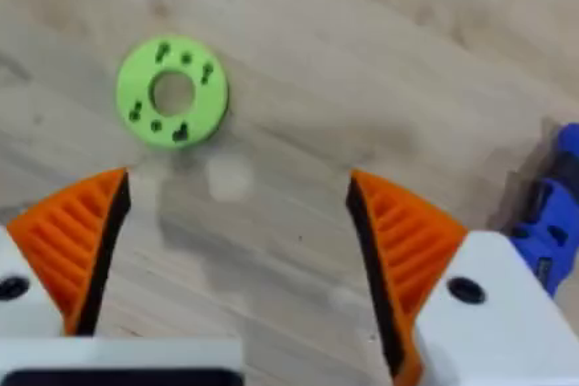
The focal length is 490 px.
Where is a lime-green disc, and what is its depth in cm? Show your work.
Position in the image: (170, 52)
Opposite edges: (117, 92), (228, 92)
Size in the image = 228 − 117 = 111 px
Real size ≈ 8.9 cm
Depth = focal length × real size ÷ size in the image = 490 × 8.9 ÷ 111 = 39.3 cm
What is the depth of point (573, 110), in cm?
41.6
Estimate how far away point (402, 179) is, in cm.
41.5
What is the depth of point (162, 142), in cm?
39.0
